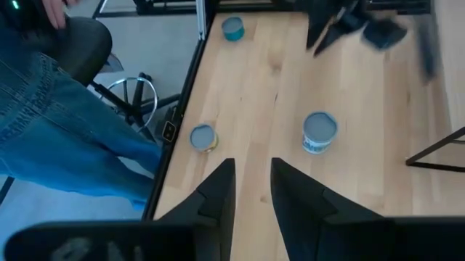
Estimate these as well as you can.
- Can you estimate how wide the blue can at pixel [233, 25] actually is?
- The blue can at pixel [233, 25] has a width of 0.060 metres.
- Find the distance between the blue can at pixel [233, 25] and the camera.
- The depth at the blue can at pixel [233, 25] is 0.667 metres.
